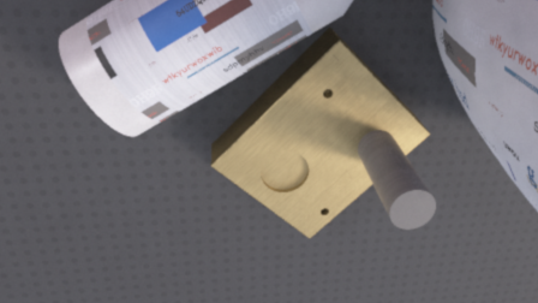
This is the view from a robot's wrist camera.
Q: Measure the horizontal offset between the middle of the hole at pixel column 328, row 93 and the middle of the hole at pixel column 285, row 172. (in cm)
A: 5
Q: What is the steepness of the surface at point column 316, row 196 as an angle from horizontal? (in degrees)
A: 0
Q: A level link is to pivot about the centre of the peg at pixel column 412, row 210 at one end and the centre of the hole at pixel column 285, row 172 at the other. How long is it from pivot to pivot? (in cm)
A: 5
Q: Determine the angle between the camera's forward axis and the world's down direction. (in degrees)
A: 29
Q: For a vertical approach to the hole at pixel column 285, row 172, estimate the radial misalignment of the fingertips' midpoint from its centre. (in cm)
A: 6
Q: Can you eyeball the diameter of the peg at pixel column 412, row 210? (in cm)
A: 2
